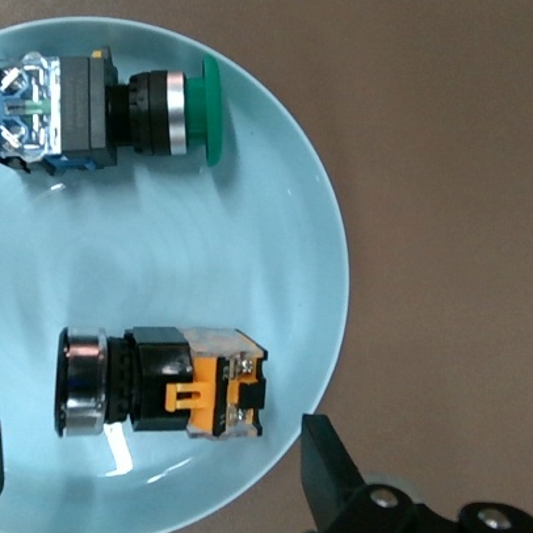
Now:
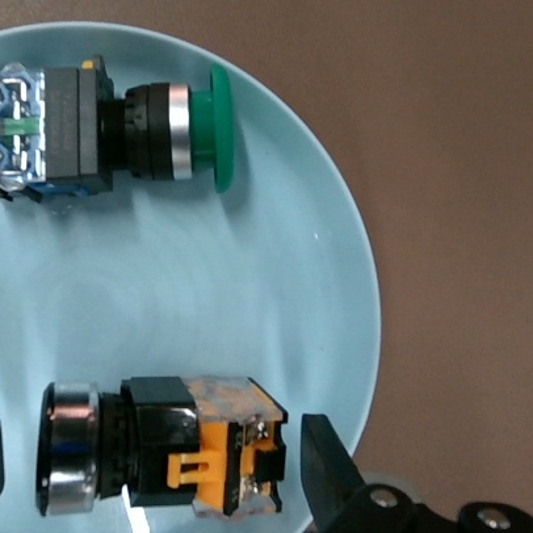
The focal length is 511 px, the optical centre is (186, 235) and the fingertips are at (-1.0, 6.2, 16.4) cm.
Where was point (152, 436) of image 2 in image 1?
[152, 368]
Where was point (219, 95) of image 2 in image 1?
[210, 81]
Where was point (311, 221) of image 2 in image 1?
[290, 193]
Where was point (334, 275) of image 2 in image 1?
[310, 241]
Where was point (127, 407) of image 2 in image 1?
[131, 348]
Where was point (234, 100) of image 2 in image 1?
[223, 86]
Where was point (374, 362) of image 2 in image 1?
[343, 318]
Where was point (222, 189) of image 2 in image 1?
[212, 164]
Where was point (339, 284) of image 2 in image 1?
[314, 249]
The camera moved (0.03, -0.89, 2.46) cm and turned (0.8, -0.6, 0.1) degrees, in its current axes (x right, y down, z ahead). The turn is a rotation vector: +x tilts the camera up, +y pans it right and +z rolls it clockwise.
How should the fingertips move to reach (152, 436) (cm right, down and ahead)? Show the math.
In image 1: (152, 368)
Lens distortion: small
Corrected for the turn = (152, 368) rotated by (-0.8, 0.6, -0.1) degrees = (157, 376)
Shift in y = 376 − 436 = -60 px
Pixels from centre = 376 − 235 = 141 px
Depth = (focal length × move down − pixels from centre × move ahead) / shift = (511 × (-0.89) − 141 × 2.46) / (-60) = (-454.79 − 346.86) / (-60) = -801.65 / (-60) = 13.4 cm
Right of the camera = (x − centre x) × depth / focal length = (152 − 186) × 13.4 / 511 = -0.9 cm
Down from the camera = (y − centre y) × depth / focal length = (436 − 235) × 13.4 / 511 = 5.3 cm
From the fingertips = (right, down, depth) − fingertips = (-0.9, 5.3, 13.4) − (-1.0, 6.2, 16.4) = (0.1, -0.9, -3.0) cm
Would closing now pinch that exact spot? maybe
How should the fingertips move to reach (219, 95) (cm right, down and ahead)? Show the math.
In image 1: (210, 81)
Lens distortion: small
Corrected for the turn = (210, 81) rotated by (-0.8, 0.6, -0.1) degrees = (215, 89)
Shift in y = 89 − 95 = -6 px, too small to triangulate
Estimated depth ≈ 14.5 cm
Right of the camera = (x − centre x) × depth / focal length = (219 − 186) × 14.5 / 511 = 0.9 cm
Down from the camera = (y − centre y) × depth / focal length = (95 − 235) × 14.5 / 511 = -4.0 cm
From the fingertips = (right, down, depth) − fingertips = (0.9, -4.0, 14.5) − (-1.0, 6.2, 16.4) = (1.9, -10.2, -1.9) cm
Would closing now pinch that exact spot? no
